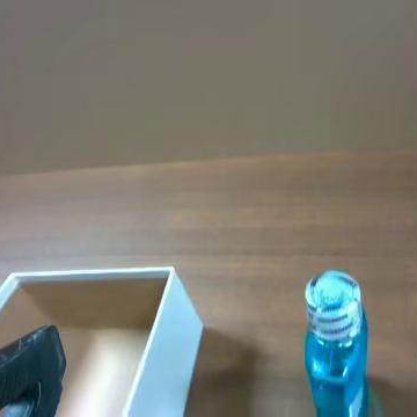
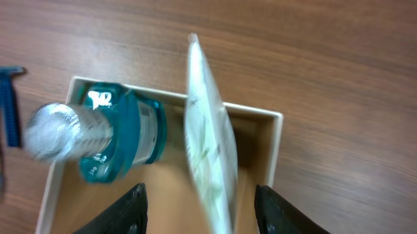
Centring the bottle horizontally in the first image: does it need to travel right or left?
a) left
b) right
a
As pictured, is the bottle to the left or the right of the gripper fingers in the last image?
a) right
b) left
b
